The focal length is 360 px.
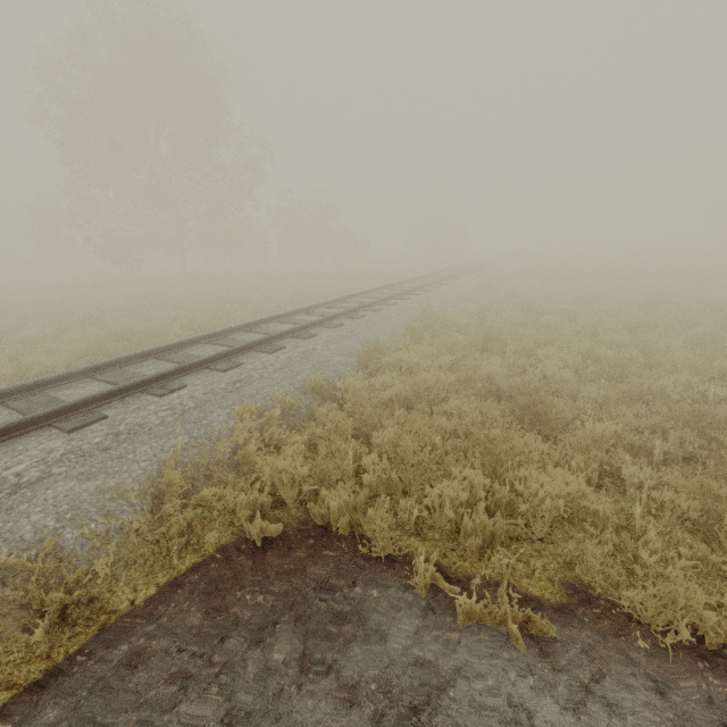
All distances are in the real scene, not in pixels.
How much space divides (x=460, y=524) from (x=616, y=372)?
16.1ft

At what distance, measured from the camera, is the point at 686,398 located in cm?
614

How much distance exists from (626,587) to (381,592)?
2.10 m

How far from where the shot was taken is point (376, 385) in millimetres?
6445

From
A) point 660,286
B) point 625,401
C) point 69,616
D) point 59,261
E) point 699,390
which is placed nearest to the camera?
point 69,616

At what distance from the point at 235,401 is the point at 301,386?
3.82ft

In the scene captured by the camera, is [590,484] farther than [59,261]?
No

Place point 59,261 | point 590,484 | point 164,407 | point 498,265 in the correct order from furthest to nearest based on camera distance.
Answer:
point 59,261 → point 498,265 → point 164,407 → point 590,484

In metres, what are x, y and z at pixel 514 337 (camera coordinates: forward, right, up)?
(9.45, 3.91, 0.66)

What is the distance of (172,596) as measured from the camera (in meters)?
3.21

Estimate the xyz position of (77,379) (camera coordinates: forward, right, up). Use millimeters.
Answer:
(6277, -4934, -284)

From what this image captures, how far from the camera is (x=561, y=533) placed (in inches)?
146

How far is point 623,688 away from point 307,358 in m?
6.49

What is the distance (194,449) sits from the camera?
4.57m

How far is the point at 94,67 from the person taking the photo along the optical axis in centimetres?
2306

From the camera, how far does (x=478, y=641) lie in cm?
281

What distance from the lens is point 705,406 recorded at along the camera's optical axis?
15.3 feet

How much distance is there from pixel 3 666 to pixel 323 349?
6451mm

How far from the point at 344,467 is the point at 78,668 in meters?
2.68

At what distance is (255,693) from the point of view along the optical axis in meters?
2.53

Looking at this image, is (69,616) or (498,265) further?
(498,265)

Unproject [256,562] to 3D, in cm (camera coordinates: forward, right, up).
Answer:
(351, -104, -192)

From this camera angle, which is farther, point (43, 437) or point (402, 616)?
point (43, 437)
